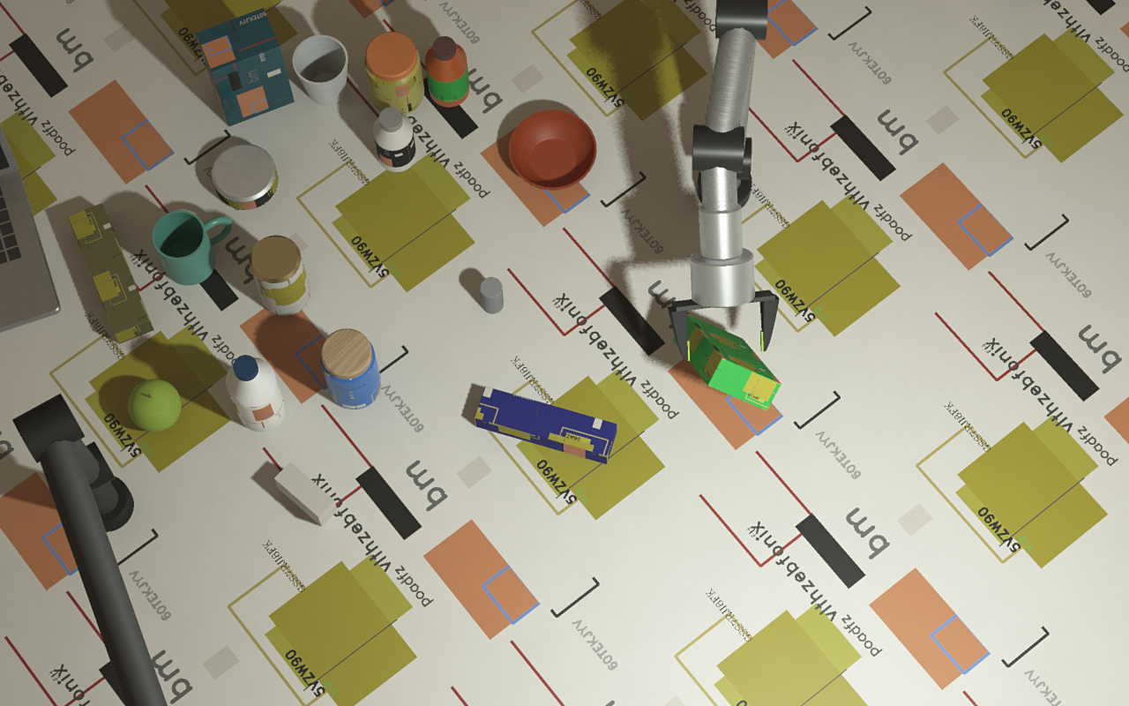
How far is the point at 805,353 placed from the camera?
315.1 centimetres

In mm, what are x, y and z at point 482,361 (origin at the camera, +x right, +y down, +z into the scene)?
(-106, 11, 3153)

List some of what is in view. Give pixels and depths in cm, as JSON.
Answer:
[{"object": "bottle", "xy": [447, 72], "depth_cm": 319.6}, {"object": "cylinder", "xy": [491, 295], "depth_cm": 312.2}]

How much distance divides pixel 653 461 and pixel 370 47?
65.9 cm

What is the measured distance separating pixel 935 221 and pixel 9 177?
1235mm

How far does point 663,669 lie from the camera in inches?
118.43

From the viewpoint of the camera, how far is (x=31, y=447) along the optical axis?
2.50 m

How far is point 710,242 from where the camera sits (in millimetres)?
2887

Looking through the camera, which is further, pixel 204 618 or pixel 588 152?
pixel 588 152

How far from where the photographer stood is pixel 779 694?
3.00 metres

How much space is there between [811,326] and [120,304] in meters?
0.90

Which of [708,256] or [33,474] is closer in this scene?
[708,256]

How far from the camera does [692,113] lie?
3.27 m

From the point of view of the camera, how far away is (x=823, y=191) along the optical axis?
3.23 meters

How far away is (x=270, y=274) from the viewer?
306.7cm

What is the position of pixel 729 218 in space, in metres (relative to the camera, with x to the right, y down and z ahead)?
(0.196, -0.159, 2.875)

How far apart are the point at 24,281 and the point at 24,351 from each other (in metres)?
0.10
